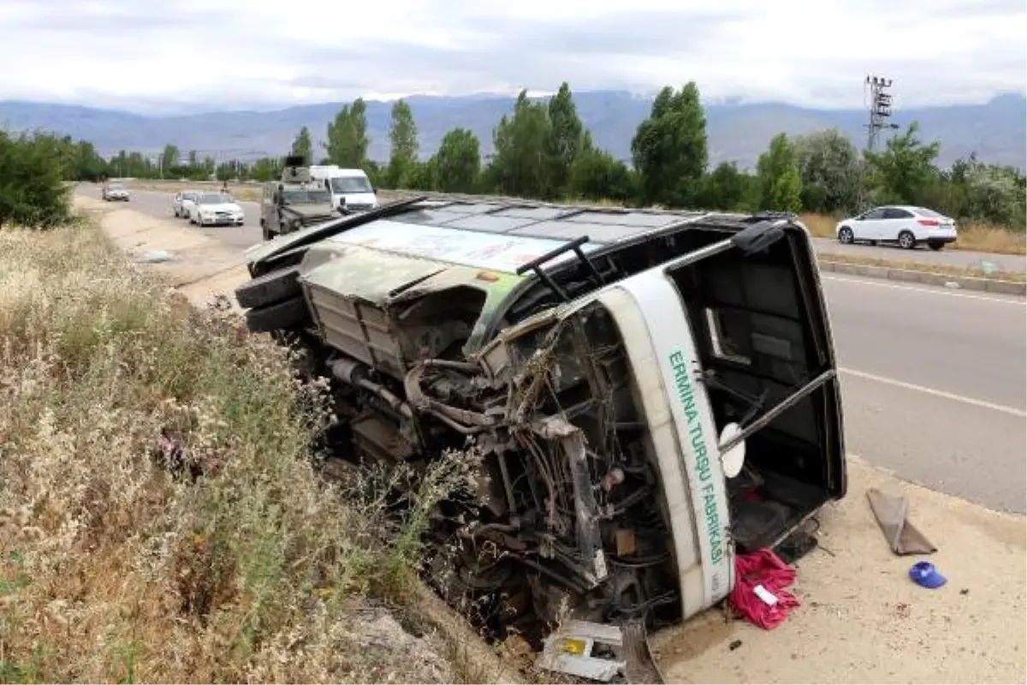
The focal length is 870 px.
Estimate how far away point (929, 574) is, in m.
4.625
